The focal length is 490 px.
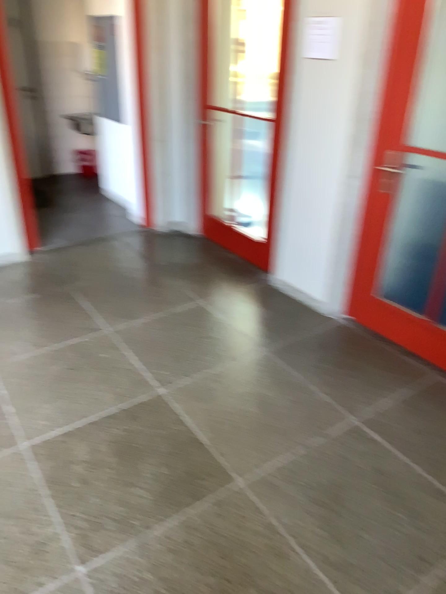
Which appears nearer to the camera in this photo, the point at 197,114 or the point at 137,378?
the point at 137,378

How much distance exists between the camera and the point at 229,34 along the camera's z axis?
12.2 feet

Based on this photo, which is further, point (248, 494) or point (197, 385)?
point (197, 385)

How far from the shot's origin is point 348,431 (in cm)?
226

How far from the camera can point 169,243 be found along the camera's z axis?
14.0 ft

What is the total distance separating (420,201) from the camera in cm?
266

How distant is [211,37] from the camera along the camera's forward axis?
149 inches

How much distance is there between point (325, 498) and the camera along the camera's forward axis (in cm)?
193

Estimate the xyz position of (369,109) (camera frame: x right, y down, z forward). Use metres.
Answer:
(0.79, -0.97, 2.65)

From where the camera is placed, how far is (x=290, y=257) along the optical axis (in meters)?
3.46

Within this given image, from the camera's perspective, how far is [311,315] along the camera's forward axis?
3.21m

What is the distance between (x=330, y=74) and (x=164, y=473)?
2211 mm

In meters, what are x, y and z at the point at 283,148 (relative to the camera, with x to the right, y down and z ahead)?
(0.40, -0.92, 3.20)

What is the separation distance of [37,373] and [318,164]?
1.99 meters

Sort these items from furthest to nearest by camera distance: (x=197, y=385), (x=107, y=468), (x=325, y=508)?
1. (x=197, y=385)
2. (x=107, y=468)
3. (x=325, y=508)

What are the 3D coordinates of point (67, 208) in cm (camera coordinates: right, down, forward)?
(-151, -80, 481)

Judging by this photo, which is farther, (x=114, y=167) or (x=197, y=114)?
(x=114, y=167)

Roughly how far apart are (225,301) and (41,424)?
148 centimetres

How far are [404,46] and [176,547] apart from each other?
250 cm

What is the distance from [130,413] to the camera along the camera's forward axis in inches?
92.4

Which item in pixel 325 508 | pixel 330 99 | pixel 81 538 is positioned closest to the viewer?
pixel 81 538

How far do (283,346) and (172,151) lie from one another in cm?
227

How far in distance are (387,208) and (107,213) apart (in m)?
2.84
